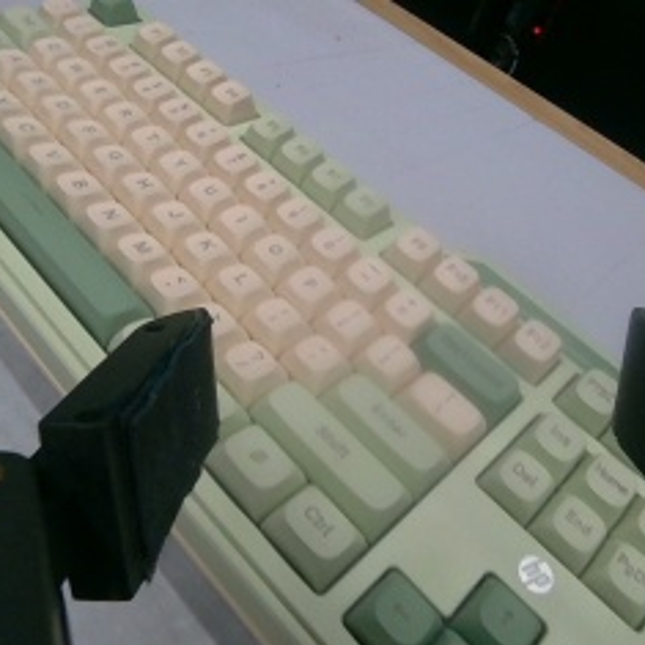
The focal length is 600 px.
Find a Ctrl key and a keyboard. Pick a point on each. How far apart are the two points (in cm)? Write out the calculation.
Ctrl key: pixel (308, 528), depth: about 14.9 cm
Keyboard: pixel (424, 517), depth: about 16.5 cm
Gap across the image: about 3.0 cm
Depth gap = 16.5 - 14.9 = 1.6 cm
Total distance = sqrt(gap across the image^2 + depth gap^2) = sqrt(3.0^2 + 1.6^2) = 3.4 cm
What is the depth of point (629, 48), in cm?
156.3
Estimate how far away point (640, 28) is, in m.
1.533
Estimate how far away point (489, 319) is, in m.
0.210
